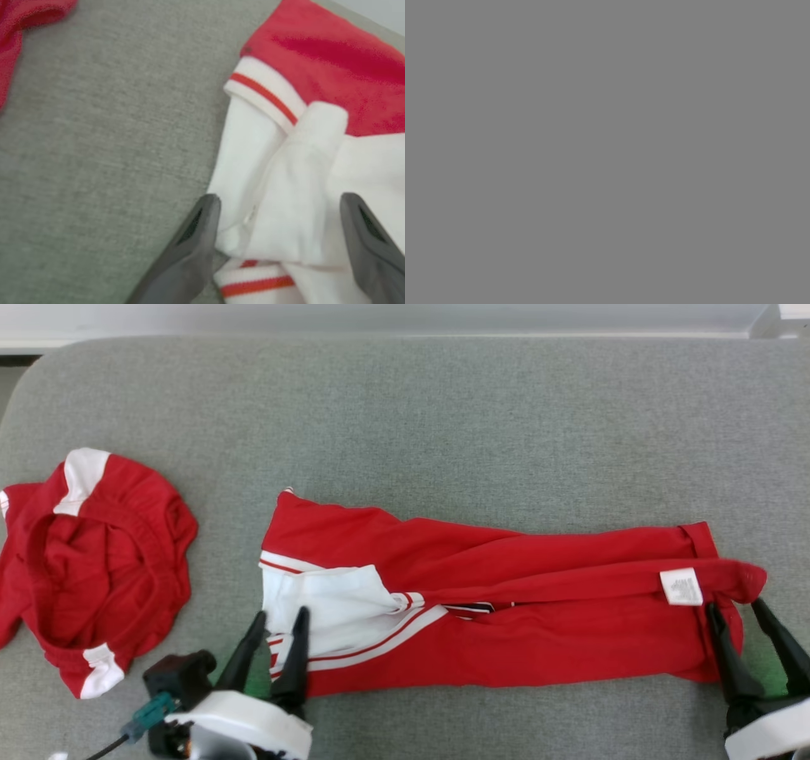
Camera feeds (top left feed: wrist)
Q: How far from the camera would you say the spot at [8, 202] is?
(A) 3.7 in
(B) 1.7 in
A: A
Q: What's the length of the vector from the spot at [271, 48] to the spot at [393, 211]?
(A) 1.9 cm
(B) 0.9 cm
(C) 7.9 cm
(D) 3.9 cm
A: C
